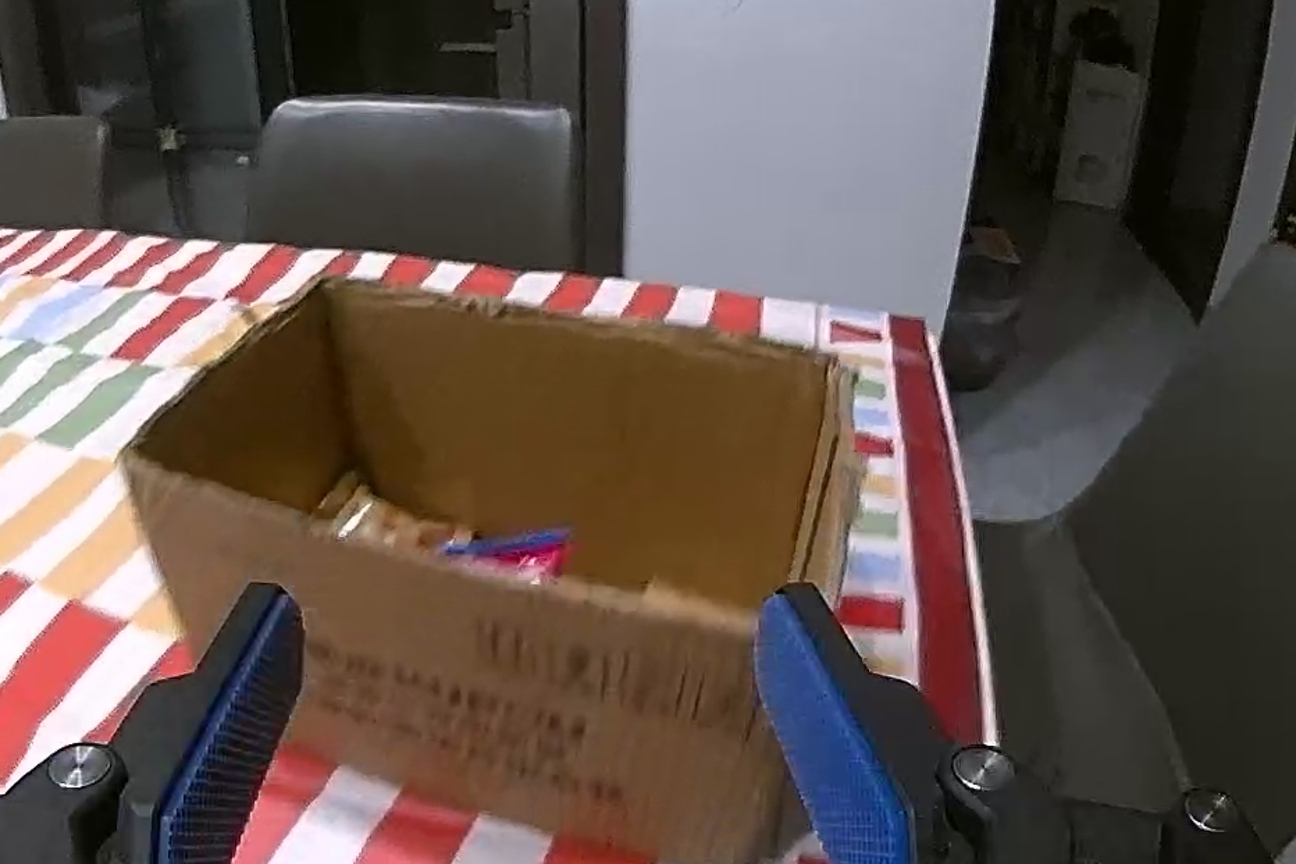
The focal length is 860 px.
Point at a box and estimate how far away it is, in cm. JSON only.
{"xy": [590, 703], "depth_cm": 23.1}
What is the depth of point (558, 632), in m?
0.218
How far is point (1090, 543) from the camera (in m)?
0.687
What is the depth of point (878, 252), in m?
1.382
